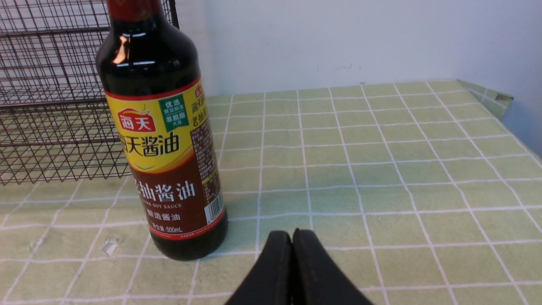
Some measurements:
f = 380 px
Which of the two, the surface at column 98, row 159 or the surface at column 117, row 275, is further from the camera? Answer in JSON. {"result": "surface at column 98, row 159"}
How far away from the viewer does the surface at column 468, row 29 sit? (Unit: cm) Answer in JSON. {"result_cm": 54.5}
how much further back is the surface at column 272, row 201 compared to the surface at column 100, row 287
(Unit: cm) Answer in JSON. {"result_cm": 8.3}
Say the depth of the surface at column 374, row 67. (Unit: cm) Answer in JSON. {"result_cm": 57.6}
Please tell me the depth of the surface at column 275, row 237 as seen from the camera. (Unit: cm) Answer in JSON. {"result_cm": 9.8}
